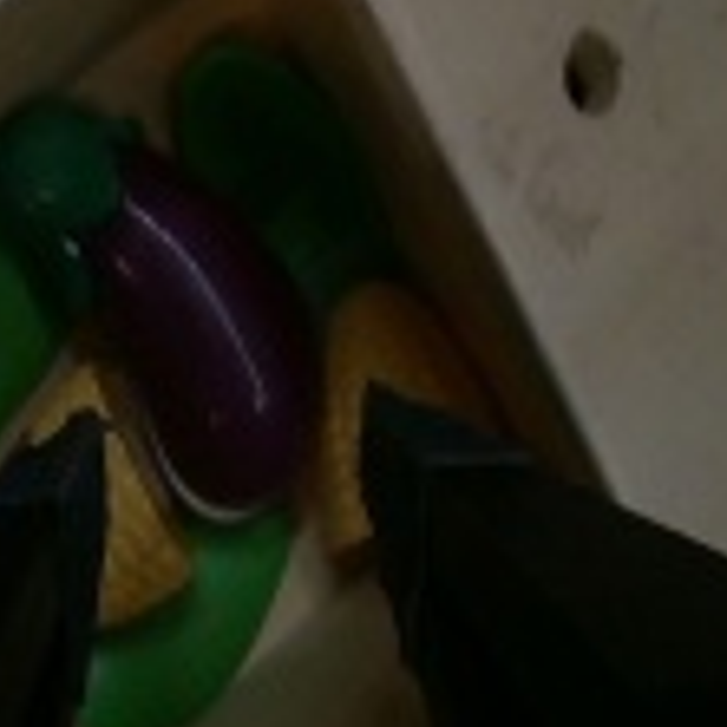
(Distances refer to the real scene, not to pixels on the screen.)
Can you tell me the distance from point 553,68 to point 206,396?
3.45 inches

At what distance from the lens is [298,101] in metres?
0.228

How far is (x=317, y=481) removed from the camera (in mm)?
224

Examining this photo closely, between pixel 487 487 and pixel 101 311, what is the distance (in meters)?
0.112

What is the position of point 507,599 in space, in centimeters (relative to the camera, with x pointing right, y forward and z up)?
(1.3, 10.2, -1.7)

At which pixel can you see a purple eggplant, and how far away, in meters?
[219,311], 0.203 meters

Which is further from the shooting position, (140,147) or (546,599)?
(140,147)

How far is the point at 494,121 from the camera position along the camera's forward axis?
147mm

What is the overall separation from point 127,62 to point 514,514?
15.3 cm

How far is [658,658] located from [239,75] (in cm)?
16.3

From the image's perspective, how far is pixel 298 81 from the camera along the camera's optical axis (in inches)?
9.01

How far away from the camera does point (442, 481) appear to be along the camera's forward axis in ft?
0.388

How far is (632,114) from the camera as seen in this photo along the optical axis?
154 millimetres

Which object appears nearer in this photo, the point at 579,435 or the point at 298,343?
the point at 579,435

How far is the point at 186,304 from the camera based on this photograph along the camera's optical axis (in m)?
0.202

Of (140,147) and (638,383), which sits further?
(140,147)

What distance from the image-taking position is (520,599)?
99mm

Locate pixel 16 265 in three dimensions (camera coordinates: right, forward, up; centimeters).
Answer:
(-7.1, 20.3, 1.5)
